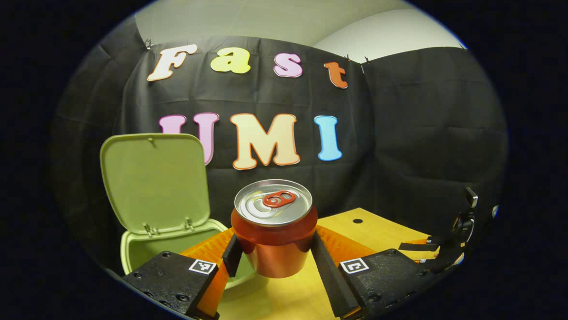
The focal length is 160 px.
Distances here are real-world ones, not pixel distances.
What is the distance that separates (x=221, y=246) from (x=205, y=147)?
0.63m

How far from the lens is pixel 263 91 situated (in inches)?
27.61

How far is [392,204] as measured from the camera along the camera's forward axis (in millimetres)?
773

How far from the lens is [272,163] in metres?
0.74

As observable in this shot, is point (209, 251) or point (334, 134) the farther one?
point (334, 134)

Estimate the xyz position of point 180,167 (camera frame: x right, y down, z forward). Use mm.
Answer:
(-158, 15, 197)

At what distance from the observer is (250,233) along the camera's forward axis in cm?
8.4

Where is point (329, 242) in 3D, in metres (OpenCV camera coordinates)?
(0.035, 0.070, 0.097)

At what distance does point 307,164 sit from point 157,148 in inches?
27.75

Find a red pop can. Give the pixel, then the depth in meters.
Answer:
(274, 232), 0.082 meters

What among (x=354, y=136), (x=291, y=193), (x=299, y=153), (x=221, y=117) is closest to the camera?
(x=291, y=193)

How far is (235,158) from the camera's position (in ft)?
2.20

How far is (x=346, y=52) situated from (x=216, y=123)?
1375mm

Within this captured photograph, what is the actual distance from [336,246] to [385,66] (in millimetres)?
1250

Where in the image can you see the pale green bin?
(135, 251)

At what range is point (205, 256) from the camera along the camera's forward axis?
71 mm

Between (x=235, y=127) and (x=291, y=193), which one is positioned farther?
(x=235, y=127)

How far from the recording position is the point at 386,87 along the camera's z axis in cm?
74.8

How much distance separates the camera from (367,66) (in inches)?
31.42
